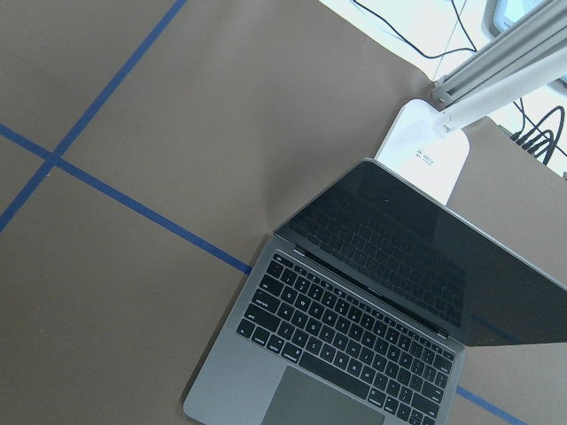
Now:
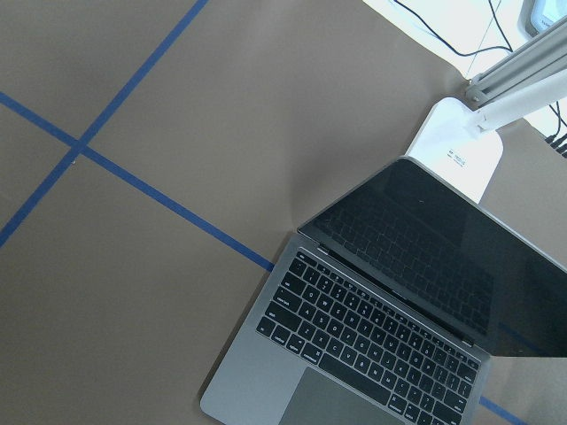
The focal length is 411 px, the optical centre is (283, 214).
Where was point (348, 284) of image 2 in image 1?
[325, 284]
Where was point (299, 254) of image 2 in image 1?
[275, 256]
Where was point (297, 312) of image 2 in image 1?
[276, 313]
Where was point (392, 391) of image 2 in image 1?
[372, 385]
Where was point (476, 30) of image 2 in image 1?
[441, 33]
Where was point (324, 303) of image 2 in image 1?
[302, 303]
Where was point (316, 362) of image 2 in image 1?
[296, 361]
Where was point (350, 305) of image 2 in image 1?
[327, 303]
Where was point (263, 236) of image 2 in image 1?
[240, 240]
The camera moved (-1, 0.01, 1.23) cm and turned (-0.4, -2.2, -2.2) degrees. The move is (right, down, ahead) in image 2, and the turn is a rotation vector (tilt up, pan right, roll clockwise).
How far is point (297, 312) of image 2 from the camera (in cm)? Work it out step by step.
In image 1: (276, 313)
Lens distortion: small
Corrected for the turn = (276, 313) rotated by (0.4, 2.2, 2.2) degrees = (288, 310)
Parallax in x = 288 - 297 = -9 px, too small to triangulate
Depth by eye ≈ 46.5 cm
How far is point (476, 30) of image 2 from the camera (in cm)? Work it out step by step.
In image 1: (441, 33)
Lens distortion: small
Corrected for the turn = (441, 33) rotated by (0.4, 2.2, 2.2) degrees = (467, 33)
Parallax in x = 467 - 476 = -9 px, too small to triangulate
Depth by eye ≈ 80.3 cm
